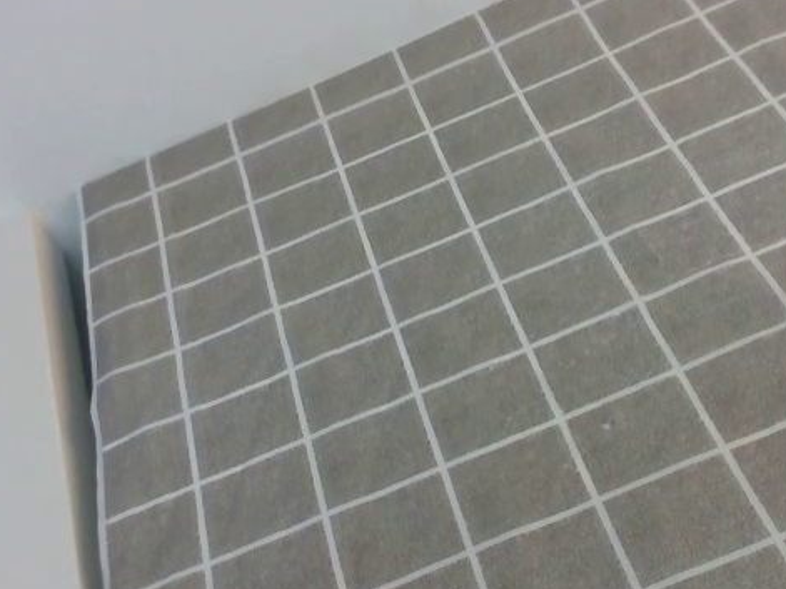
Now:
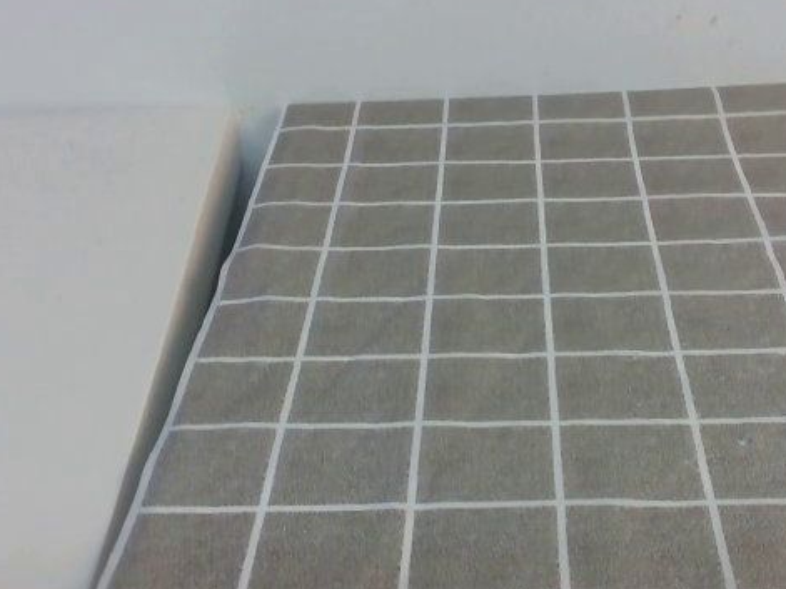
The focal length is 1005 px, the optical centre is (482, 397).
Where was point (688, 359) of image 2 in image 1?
[538, 352]
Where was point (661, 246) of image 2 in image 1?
[481, 229]
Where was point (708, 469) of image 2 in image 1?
[585, 466]
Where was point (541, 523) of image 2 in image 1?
[461, 578]
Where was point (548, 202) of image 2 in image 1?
[364, 215]
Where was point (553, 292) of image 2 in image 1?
[399, 321]
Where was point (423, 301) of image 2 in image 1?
[286, 376]
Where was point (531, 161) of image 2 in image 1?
[333, 169]
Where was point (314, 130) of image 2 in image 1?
[117, 210]
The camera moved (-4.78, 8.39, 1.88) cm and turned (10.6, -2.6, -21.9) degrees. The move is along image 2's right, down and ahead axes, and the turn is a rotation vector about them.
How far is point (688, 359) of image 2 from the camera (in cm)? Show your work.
Same point in image 1: (538, 352)
Lens distortion: small
Corrected for the turn = (538, 352) rotated by (-10.6, 2.6, 21.9) degrees = (561, 568)
Parallax in y = 568 - 359 = 209 px
Pixels from centre = 568 - 397 = 171 px
Depth = (focal length * move down - pixels from centre * move ahead) / parallax = (1005 * 8.39 - 171 * 1.88) / 209 = (8431.95 - 321.48) / 209 = 8110.47 / 209 = 38.8 cm
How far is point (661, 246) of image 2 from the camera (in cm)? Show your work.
Same point in image 1: (481, 229)
Lens distortion: small
Corrected for the turn = (481, 229) rotated by (-10.6, 2.6, 21.9) degrees = (553, 432)
Parallax in y = 432 - 246 = 186 px
Pixels from centre = 432 - 397 = 35 px
Depth = (focal length * move down - pixels from centre * move ahead) / parallax = (1005 * 8.39 - 35 * 1.88) / 186 = (8431.95 - 65.8) / 186 = 8366.15 / 186 = 45.0 cm
